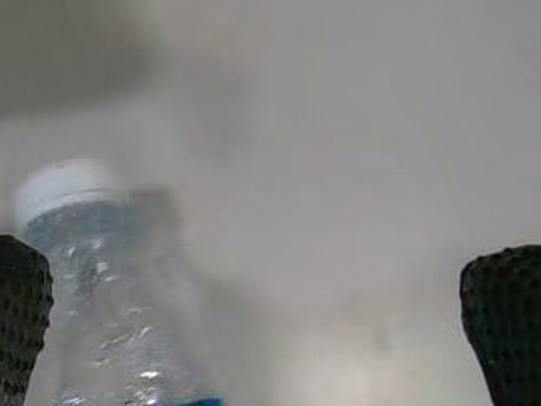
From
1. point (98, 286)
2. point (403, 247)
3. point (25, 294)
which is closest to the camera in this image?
point (25, 294)

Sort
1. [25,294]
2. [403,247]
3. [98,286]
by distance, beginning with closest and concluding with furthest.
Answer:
[25,294] → [98,286] → [403,247]

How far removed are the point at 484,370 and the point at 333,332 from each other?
0.313 feet

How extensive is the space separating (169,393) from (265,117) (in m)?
0.100

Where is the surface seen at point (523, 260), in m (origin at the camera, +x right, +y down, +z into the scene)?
(0.036, 0.008, 0.091)

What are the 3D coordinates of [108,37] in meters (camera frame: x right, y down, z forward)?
(-0.056, -0.057, 0.209)

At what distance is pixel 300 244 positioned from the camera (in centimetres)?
19.5

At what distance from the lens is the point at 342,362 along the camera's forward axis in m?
0.183

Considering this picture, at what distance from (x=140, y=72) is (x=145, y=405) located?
0.112 meters

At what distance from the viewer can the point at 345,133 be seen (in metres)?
0.215

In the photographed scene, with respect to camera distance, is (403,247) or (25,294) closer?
(25,294)

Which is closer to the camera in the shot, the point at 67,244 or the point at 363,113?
the point at 67,244

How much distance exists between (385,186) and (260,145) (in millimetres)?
44

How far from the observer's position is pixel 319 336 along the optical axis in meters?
0.185

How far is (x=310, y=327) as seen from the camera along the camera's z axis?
185 mm

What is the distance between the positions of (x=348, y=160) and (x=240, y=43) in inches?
2.25

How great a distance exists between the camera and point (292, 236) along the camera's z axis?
7.69 inches

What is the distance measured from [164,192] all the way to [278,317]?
5.1cm

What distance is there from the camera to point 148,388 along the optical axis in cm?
14.6

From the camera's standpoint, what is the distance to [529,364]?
83 millimetres

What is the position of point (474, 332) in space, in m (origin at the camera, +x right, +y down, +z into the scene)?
(0.031, 0.020, 0.096)

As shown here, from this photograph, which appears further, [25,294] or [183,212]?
[183,212]

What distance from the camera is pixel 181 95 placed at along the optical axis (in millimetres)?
206
